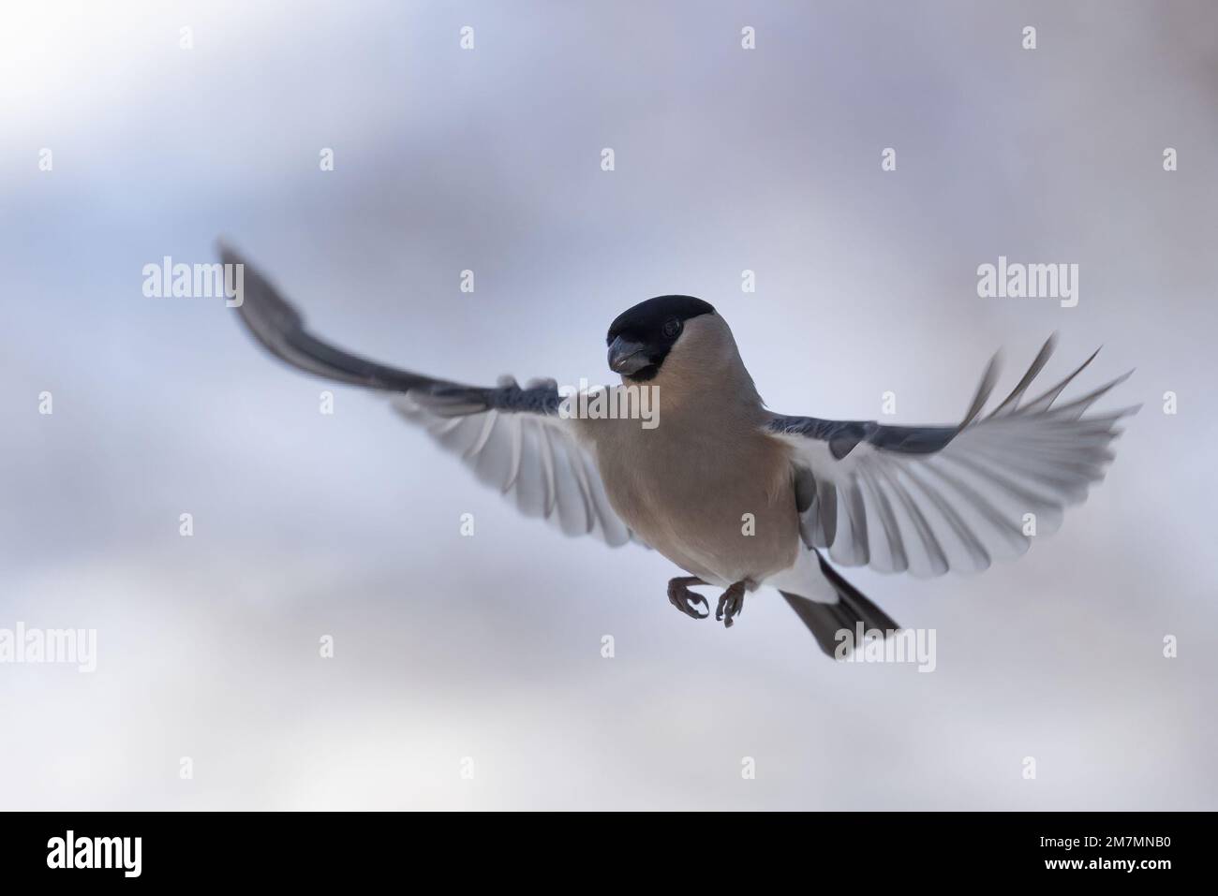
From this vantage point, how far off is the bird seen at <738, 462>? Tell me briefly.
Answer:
The depth is 45.2 centimetres.
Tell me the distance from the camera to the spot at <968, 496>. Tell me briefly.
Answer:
44.1 centimetres.
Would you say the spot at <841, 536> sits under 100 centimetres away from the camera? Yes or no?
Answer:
Yes
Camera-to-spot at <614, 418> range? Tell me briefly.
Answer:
It's about 45.2 centimetres away.
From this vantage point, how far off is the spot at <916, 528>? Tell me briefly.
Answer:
I'd estimate 45.9 centimetres.
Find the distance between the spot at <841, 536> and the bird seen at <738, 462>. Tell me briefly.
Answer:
I get 4.5 centimetres.
